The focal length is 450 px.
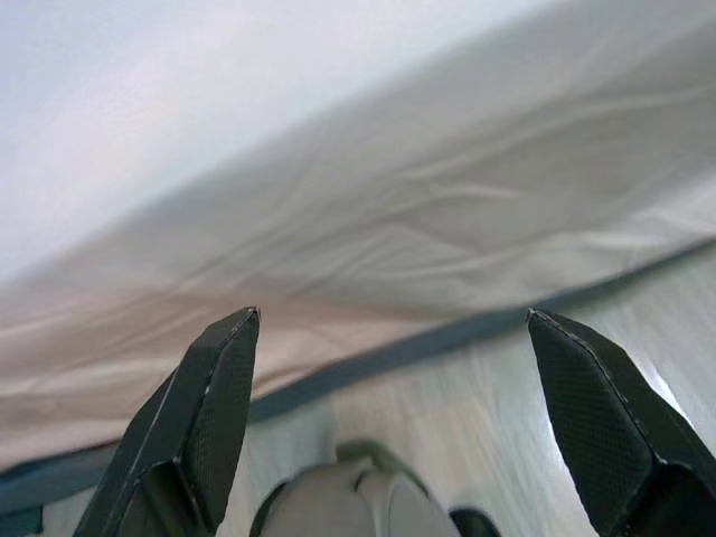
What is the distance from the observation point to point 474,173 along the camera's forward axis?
195 millimetres

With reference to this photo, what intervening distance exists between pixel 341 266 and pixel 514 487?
0.421 meters

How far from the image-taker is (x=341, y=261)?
21.8 cm

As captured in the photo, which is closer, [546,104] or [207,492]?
[207,492]

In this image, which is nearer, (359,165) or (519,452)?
(359,165)

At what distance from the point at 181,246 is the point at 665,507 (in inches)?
6.64

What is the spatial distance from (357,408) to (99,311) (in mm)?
433

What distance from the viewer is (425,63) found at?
5.89 inches

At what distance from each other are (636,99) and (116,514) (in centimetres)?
21.2

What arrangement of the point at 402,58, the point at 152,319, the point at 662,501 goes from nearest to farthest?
the point at 662,501
the point at 402,58
the point at 152,319

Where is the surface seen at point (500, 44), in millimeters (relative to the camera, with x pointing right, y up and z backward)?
(47, 72, -149)

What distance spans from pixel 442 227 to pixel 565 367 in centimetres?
13.4

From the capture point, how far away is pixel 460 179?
195 millimetres

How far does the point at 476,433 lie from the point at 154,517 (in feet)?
1.724

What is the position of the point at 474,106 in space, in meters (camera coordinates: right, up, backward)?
(0.043, 0.057, -0.164)

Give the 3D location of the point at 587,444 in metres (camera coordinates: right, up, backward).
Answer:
(0.043, -0.034, -0.084)

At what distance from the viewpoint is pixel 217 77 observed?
0.495ft

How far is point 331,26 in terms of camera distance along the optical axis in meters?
0.147

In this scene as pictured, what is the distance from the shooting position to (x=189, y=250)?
0.602 ft

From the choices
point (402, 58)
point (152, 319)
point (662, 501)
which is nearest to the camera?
point (662, 501)

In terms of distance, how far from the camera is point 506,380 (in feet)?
1.787

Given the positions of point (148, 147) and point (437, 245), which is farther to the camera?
point (437, 245)

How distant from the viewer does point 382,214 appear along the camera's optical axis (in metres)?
0.200
